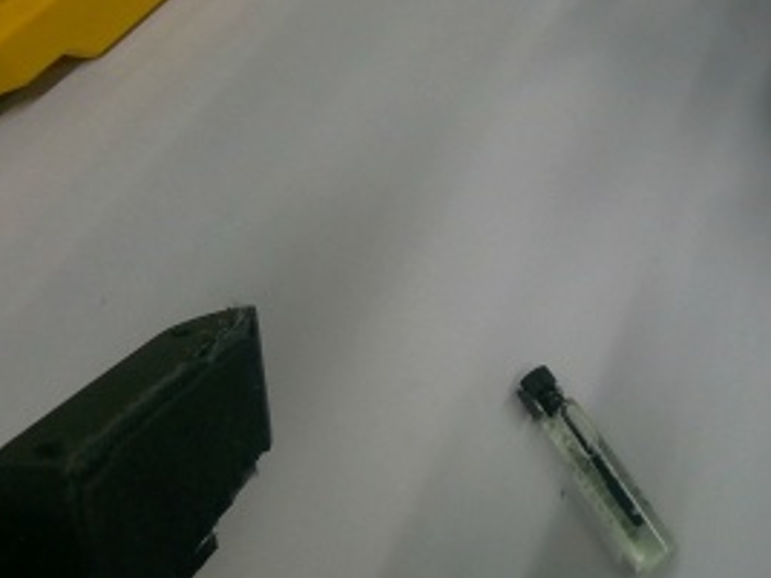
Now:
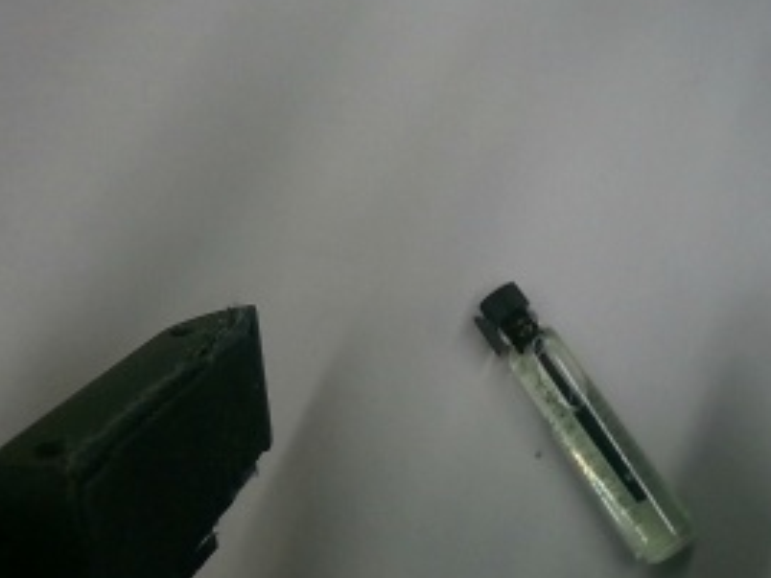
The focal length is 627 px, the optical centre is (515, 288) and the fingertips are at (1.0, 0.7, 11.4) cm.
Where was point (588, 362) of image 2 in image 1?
[599, 423]
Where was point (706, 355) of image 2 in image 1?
[688, 419]
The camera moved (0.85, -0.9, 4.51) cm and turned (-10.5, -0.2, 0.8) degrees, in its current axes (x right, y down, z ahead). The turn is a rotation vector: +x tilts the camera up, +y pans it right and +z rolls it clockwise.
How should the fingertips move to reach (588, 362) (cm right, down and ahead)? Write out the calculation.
Match in image 1: (599, 423)
Lens distortion: small
Without the rotation = (599, 423) rotated by (10.5, 0.2, -0.8) degrees = (600, 305)
Disparity in y = 305 - 362 = -57 px
Pixels from centre = 305 - 288 = 17 px
Depth = (focal length * move down - pixels from centre * move ahead) / disparity = (627 * (-0.9) - 17 * 4.51) / (-57) = (-564.3 - 76.67) / (-57) = -640.97 / (-57) = 11.2 cm
Right of the camera = (x - centre x) * depth / focal length = (588 - 515) * 11.2 / 627 = 1.3 cm
Down from the camera = (y - centre y) * depth / focal length = (362 - 288) * 11.2 / 627 = 1.3 cm
From the fingertips = (right, down, depth) - fingertips = (1.3, 1.3, 11.2) - (1.0, 0.7, 11.4) = (0.3, 0.6, -0.2) cm
Between the fingers? yes
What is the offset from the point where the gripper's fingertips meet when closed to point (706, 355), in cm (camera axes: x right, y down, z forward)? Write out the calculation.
Match in image 1: (688, 419)
Lens distortion: small
Without the rotation = (688, 419) rotated by (10.5, 0.2, -0.8) degrees = (688, 300)
Disparity in y = 300 - 355 = -55 px
Pixels from centre = 300 - 288 = 12 px
Depth = (focal length * move down - pixels from centre * move ahead) / disparity = (627 * (-0.9) - 12 * 4.51) / (-55) = (-564.3 - 54.12) / (-55) = -618.42 / (-55) = 11.2 cm
Right of the camera = (x - centre x) * depth / focal length = (706 - 515) * 11.2 / 627 = 3.4 cm
Down from the camera = (y - centre y) * depth / focal length = (355 - 288) * 11.2 / 627 = 1.2 cm
From the fingertips = (right, down, depth) - fingertips = (3.4, 1.2, 11.2) - (1.0, 0.7, 11.4) = (2.4, 0.5, -0.2) cm
Between the fingers? maybe
